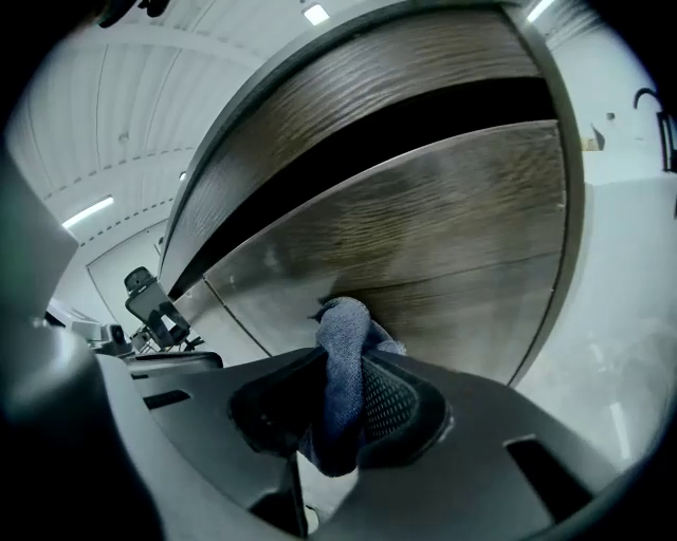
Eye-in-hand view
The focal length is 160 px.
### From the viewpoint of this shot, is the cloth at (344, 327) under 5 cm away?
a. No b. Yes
a

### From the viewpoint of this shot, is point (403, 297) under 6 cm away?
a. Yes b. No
b

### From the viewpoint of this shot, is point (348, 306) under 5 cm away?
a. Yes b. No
b

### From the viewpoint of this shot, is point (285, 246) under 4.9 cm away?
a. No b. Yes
a

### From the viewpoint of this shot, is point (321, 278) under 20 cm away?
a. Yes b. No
a

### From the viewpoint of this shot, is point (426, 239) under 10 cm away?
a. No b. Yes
b

